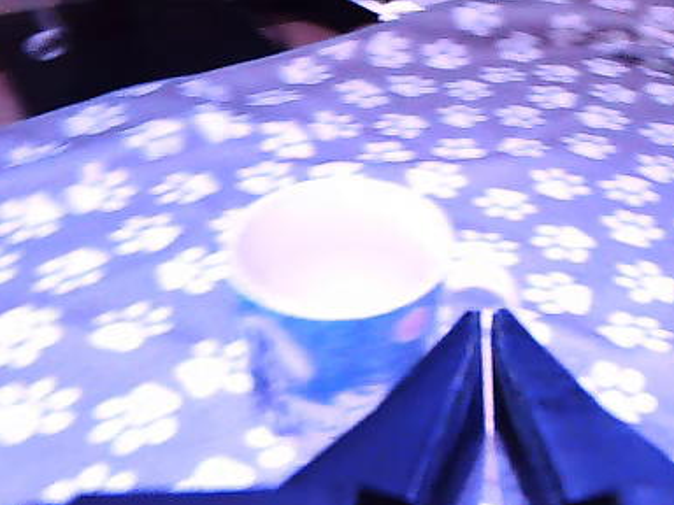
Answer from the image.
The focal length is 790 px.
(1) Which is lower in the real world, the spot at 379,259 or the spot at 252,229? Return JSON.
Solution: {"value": "spot at 379,259"}
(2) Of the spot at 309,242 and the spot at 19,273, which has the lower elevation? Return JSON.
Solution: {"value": "spot at 19,273"}
